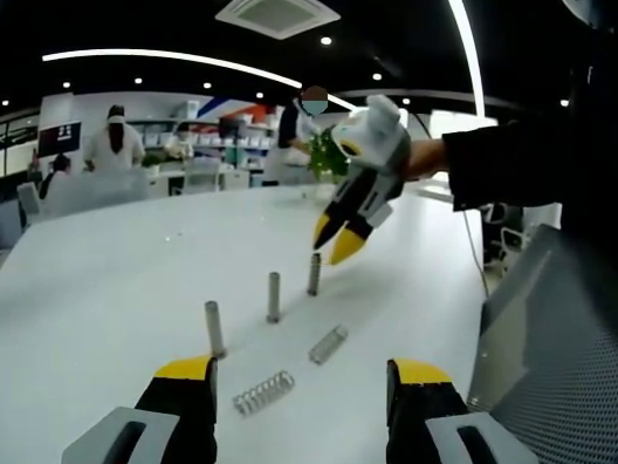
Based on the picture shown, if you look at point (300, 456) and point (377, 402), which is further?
point (377, 402)

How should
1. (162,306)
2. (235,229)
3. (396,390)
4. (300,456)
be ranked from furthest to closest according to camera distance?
1. (235,229)
2. (162,306)
3. (300,456)
4. (396,390)

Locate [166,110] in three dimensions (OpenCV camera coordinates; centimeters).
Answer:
(-266.8, -232.1, 373.0)

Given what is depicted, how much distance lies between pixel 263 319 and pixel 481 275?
44.4 centimetres

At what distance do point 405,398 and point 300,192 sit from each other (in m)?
1.270

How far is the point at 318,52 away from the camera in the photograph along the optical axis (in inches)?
127.84

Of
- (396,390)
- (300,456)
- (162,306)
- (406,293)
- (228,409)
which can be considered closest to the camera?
(396,390)

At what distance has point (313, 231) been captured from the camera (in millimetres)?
641

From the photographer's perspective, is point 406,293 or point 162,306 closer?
point 162,306

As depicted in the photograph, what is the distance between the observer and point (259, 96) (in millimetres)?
4888

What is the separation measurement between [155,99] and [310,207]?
14.872 feet

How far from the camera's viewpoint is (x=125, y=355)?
170mm

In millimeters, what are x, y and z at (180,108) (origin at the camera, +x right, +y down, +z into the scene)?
(-2448, -2402, 3894)

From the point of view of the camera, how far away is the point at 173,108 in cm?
381.4

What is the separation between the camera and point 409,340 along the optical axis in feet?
0.800

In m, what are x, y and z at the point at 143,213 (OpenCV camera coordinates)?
(-0.566, -0.069, 0.714)

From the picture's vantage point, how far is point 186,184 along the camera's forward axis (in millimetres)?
2618

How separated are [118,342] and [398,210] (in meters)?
1.139

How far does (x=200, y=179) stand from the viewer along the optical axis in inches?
107.81

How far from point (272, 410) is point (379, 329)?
0.158 metres

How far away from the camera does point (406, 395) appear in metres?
0.074

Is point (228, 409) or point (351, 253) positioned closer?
point (228, 409)

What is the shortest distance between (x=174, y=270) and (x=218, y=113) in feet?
16.580
